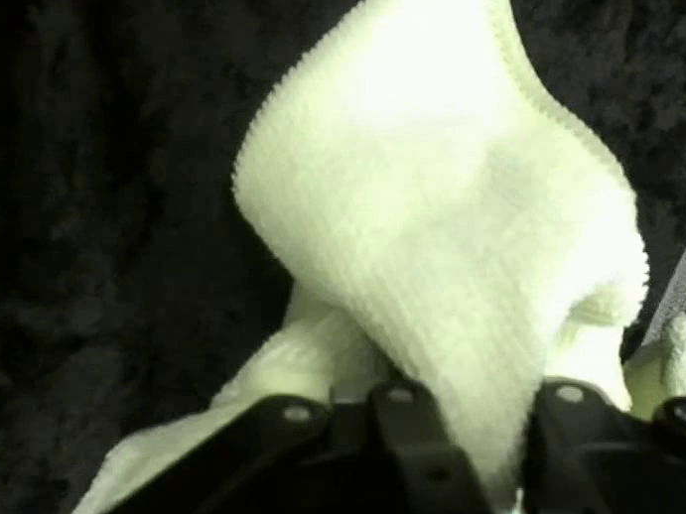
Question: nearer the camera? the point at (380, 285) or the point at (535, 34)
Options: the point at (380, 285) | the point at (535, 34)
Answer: the point at (380, 285)

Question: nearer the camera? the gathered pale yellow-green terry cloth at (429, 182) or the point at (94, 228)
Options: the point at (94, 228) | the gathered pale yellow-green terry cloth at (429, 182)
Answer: the gathered pale yellow-green terry cloth at (429, 182)

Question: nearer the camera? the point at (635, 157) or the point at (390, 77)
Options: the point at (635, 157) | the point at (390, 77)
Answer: the point at (390, 77)

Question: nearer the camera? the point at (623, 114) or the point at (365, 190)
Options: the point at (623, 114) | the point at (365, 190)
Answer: the point at (365, 190)

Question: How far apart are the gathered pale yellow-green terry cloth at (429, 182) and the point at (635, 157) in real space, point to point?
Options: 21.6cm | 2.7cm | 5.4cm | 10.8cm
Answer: 10.8cm

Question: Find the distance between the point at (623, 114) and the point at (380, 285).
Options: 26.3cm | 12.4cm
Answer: 12.4cm

